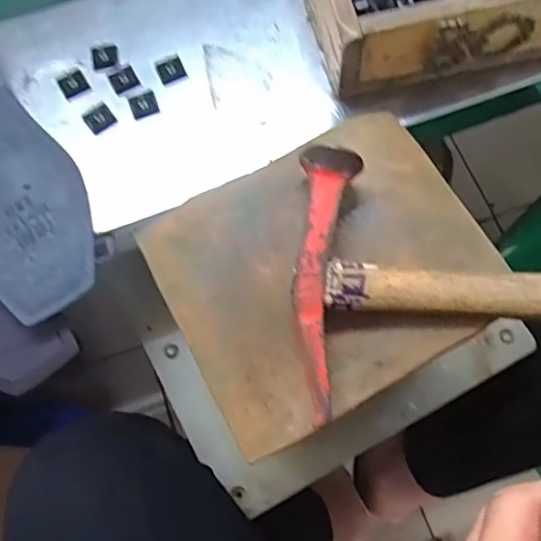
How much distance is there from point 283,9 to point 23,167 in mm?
225

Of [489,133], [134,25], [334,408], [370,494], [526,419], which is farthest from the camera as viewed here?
[489,133]

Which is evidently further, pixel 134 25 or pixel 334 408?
pixel 134 25

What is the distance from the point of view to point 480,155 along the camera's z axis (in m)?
1.29

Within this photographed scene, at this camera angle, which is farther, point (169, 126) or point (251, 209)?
point (169, 126)

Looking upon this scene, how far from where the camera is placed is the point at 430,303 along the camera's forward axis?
0.968 ft

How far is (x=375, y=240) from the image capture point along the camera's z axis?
325 mm

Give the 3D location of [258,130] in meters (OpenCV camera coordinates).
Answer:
(-0.009, -0.098, 0.391)

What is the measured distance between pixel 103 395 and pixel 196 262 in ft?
1.93

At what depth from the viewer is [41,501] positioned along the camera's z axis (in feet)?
1.14

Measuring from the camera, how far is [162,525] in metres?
0.36

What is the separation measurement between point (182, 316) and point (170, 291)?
1.6 cm

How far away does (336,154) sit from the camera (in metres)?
0.30

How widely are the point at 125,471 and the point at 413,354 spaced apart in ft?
0.67

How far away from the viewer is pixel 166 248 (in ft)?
1.06

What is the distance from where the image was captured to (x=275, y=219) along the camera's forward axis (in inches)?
13.01

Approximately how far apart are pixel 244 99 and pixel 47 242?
168 mm

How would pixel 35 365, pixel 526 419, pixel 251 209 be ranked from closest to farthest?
1. pixel 251 209
2. pixel 35 365
3. pixel 526 419

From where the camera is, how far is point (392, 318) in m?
0.31

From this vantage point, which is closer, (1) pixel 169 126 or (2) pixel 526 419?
(1) pixel 169 126

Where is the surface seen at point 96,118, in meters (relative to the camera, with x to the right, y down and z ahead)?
(-0.123, -0.108, 0.395)

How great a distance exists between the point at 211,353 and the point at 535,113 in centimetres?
122.0

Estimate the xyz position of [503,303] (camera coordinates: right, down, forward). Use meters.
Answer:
(0.123, 0.018, 0.295)
